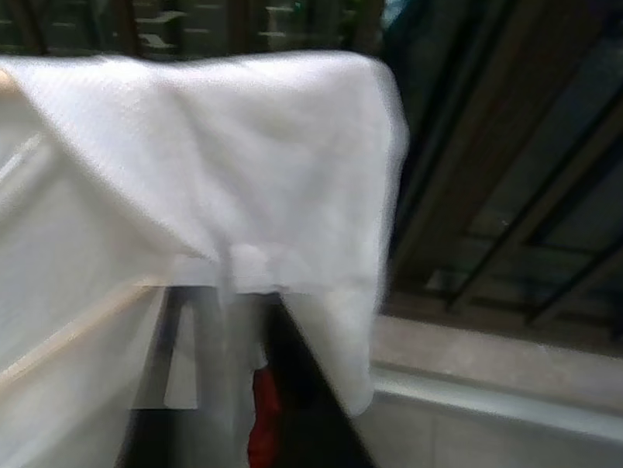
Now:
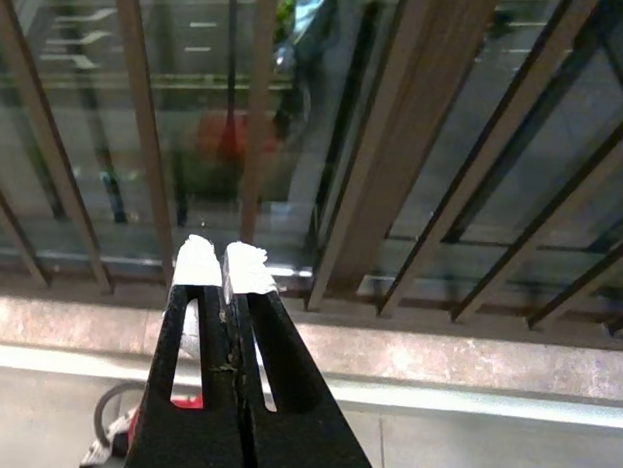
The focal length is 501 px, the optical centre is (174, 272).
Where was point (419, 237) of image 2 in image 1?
[498, 238]
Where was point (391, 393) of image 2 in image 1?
[450, 393]
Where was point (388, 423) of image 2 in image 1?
[442, 423]
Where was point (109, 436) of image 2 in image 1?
hidden
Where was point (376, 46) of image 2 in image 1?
[480, 36]
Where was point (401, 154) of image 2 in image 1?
[492, 148]
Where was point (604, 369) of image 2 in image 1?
out of view
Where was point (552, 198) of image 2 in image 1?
out of view
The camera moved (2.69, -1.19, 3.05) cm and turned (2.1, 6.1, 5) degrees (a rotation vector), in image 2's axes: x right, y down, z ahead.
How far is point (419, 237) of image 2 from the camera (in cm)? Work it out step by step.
Same point in image 1: (498, 238)
Lens distortion: small
With the camera's turn undone = (498, 238) rotated by (-2.1, -6.1, -5) degrees = (423, 234)
Shift in x = 423 - 419 = 4 px, too small to triangulate
Depth by eye ≈ 74.4 cm
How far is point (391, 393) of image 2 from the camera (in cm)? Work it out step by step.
Same point in image 1: (450, 393)
Lens distortion: small
With the camera's turn undone = (450, 393) rotated by (-2.1, -6.1, -5) degrees = (396, 385)
Shift in y = 385 - 393 = -8 px, too small to triangulate
Depth by eye ≈ 109.2 cm
